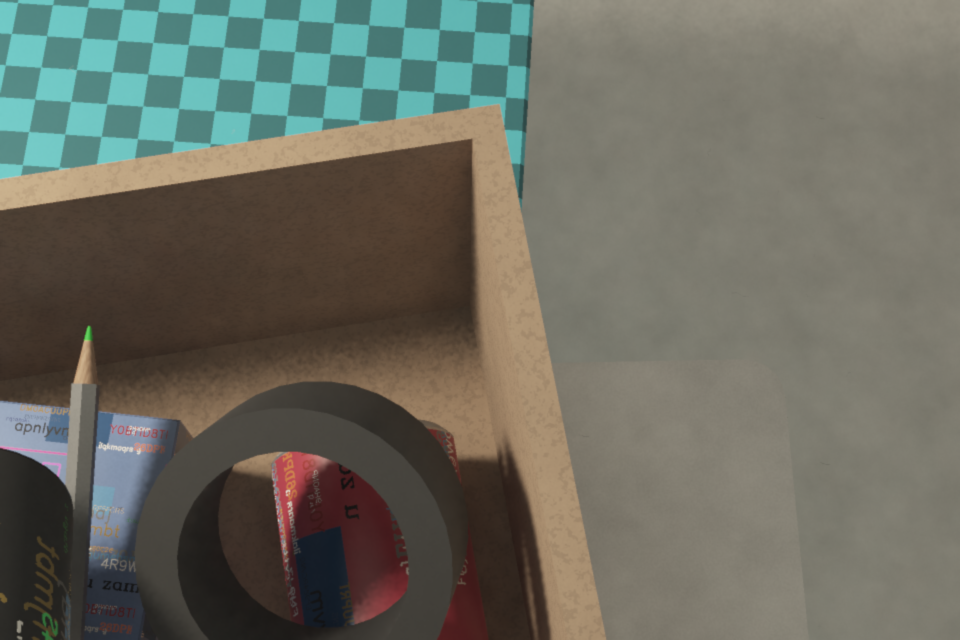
the surface at 576,222 or the surface at 231,512 nearer to camera -> The surface at 231,512.
Let me know the depth of the surface at 441,470. -> 476 mm.
Please determine how far apart the surface at 441,470 and the surface at 754,518 are. -> 186 mm.
What is the true 3D distance from the surface at 231,512 to the surface at 119,408? -> 68 mm.
Is it the surface at 353,487 or the surface at 119,408 that's closer to the camera? -> The surface at 353,487.
What distance separates the surface at 229,188 from the camera? -> 476 mm.
Let me know the depth of the surface at 754,518. -> 604 mm.
